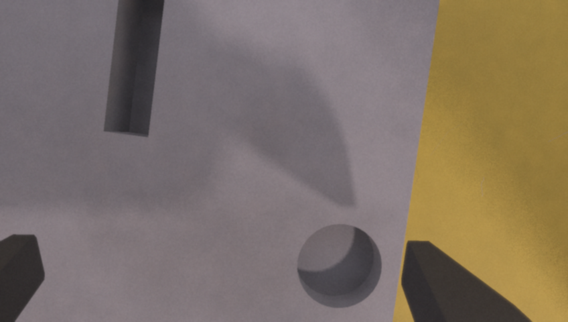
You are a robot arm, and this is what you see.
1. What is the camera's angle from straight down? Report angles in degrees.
4
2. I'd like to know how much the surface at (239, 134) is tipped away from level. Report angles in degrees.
0
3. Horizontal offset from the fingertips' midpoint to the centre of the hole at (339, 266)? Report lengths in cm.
3.7
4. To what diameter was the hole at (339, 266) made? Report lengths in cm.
2.8
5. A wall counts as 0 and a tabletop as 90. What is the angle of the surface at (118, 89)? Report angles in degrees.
0
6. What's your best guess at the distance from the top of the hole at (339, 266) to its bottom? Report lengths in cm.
1.2
